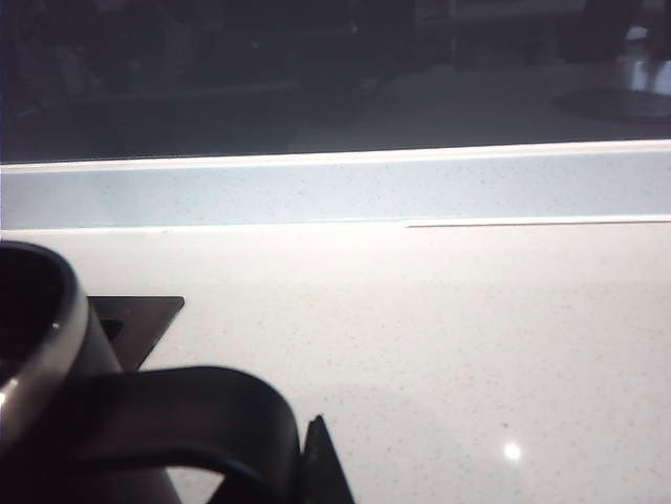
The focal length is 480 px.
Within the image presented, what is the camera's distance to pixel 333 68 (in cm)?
34.2

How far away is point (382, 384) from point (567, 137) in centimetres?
24.2

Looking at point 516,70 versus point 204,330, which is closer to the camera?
point 204,330

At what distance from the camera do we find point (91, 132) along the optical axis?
0.382 meters

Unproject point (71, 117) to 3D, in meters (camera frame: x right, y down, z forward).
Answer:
(-0.212, -0.105, 0.377)

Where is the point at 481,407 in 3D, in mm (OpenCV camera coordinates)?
(61, 68, 208)

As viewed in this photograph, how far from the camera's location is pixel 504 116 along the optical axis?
13.64 inches

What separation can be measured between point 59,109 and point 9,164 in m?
0.074

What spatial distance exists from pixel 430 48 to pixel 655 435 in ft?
0.860

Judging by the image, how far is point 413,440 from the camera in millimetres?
195

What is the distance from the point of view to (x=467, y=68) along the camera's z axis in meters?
0.334

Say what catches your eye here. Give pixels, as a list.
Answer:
- black loop handle (190, 411)

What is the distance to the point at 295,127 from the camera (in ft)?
1.195

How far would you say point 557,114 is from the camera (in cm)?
34.3

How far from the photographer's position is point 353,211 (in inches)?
14.68

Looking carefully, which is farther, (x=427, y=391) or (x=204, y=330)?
(x=204, y=330)

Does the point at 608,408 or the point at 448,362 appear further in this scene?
the point at 448,362

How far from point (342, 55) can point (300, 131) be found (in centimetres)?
6.3
